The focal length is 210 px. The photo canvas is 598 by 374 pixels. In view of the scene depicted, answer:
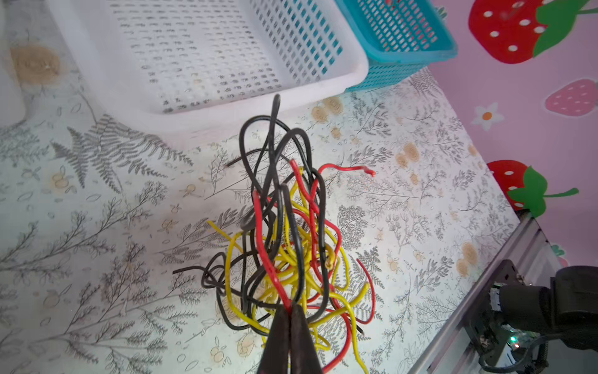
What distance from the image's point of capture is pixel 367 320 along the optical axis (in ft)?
0.88

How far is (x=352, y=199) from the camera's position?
0.32 metres

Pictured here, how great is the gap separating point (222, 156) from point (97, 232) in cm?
13.6

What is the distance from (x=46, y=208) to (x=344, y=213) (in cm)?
31.3

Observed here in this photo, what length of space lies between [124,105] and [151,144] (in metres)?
0.11

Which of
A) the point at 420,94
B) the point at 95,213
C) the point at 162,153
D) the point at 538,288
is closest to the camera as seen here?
the point at 95,213

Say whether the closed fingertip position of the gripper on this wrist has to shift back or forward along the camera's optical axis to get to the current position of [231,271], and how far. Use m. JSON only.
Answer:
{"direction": "forward", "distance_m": 0.128}

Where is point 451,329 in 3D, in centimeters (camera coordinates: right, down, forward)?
(24.5, 18.8, 31.6)

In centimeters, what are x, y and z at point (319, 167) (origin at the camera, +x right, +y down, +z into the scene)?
(4.2, -4.0, 30.8)

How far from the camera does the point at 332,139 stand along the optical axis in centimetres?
33.4

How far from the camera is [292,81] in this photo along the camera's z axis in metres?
0.31

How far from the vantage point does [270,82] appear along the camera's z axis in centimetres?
31.1

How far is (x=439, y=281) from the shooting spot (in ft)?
1.10

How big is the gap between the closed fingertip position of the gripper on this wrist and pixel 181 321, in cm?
15.3

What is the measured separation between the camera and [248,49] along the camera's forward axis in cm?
31.6

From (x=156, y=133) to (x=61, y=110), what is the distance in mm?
162

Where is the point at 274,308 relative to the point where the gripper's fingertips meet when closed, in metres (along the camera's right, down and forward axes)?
(-0.010, 0.021, 0.051)

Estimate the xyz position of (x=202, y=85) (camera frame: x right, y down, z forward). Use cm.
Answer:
(-11.2, -13.2, 26.6)

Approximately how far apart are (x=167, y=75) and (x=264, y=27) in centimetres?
16.5

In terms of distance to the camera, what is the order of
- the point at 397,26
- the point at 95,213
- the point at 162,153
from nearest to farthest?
the point at 95,213 < the point at 162,153 < the point at 397,26

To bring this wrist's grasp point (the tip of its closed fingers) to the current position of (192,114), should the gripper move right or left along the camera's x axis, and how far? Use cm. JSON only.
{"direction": "left", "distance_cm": 6.7}

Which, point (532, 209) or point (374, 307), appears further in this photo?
point (532, 209)

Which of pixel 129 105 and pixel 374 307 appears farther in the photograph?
pixel 374 307

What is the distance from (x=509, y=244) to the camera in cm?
44.2

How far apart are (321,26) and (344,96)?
0.14 meters

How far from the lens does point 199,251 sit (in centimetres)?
21.7

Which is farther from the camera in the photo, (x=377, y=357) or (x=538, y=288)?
(x=538, y=288)
